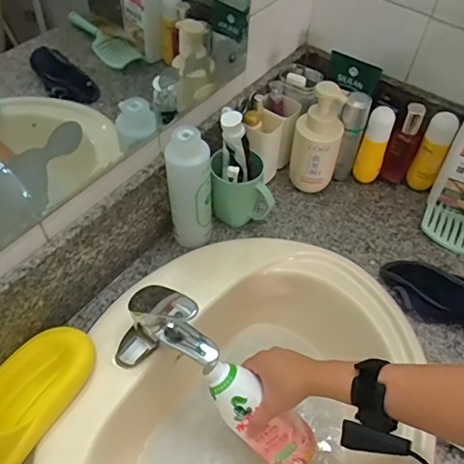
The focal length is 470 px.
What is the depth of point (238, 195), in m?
0.71
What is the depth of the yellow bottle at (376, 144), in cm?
81.4
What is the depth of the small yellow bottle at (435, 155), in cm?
79.9
